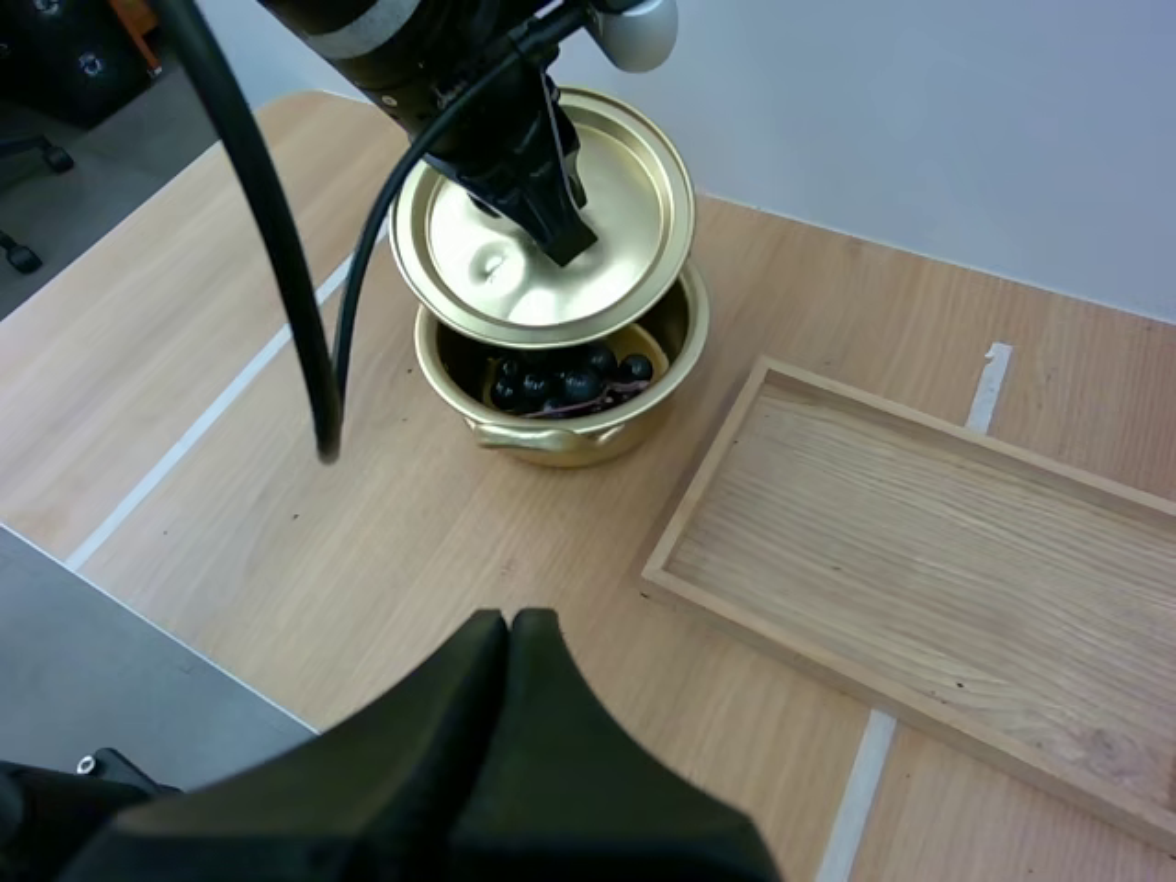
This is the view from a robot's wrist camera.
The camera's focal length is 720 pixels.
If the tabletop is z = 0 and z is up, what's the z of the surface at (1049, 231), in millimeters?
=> 42
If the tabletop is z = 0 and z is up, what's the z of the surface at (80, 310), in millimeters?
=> 0
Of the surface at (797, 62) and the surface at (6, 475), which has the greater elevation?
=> surface at (797, 62)
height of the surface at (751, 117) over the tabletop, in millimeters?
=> 72
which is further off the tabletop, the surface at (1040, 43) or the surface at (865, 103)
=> surface at (1040, 43)
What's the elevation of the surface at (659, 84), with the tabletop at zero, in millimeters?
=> 80
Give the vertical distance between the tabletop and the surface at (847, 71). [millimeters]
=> 116
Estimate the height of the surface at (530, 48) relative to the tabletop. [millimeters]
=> 226
